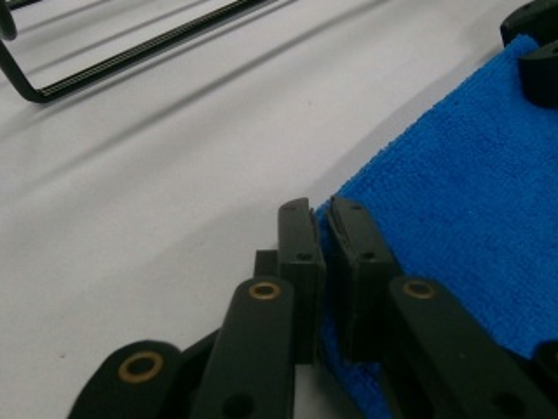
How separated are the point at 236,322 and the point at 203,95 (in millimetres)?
96

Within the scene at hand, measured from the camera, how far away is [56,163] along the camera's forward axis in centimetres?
11.5

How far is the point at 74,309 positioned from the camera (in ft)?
0.325

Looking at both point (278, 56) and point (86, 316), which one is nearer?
point (86, 316)

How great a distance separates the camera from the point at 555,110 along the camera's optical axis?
0.446ft

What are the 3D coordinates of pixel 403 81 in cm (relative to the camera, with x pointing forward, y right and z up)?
(15.5, 5.1, 5.3)

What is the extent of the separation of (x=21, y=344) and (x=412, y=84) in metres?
0.158

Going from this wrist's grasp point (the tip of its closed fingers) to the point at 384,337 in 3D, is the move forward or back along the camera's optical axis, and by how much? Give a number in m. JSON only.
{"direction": "back", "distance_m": 0.037}

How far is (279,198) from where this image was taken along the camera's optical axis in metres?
0.122

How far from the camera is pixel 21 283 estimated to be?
0.099 meters

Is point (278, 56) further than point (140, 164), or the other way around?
point (278, 56)

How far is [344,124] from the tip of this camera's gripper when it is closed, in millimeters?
49

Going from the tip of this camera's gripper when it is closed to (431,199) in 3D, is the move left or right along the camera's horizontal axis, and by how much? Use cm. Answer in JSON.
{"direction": "right", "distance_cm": 3.2}

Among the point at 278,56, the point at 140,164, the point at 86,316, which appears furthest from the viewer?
the point at 278,56

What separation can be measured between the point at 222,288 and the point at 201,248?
1.3cm

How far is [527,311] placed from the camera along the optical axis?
0.312 ft

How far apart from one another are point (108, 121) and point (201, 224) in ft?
0.156

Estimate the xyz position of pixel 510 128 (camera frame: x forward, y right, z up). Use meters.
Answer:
(0.127, 0.078, 0.028)

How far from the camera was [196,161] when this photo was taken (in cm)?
12.3

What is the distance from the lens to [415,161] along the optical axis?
0.109 m

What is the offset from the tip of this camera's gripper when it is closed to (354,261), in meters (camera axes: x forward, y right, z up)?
(-0.039, 0.005, -0.003)

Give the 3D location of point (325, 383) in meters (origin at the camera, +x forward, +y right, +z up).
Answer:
(0.087, 0.011, -0.040)

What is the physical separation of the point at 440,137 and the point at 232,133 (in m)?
0.067

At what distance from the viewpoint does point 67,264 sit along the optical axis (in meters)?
0.103

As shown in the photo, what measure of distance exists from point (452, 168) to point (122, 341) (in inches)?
4.10

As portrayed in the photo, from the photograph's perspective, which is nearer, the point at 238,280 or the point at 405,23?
the point at 238,280

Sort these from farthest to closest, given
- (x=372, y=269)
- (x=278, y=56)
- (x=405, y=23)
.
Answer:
1. (x=405, y=23)
2. (x=278, y=56)
3. (x=372, y=269)
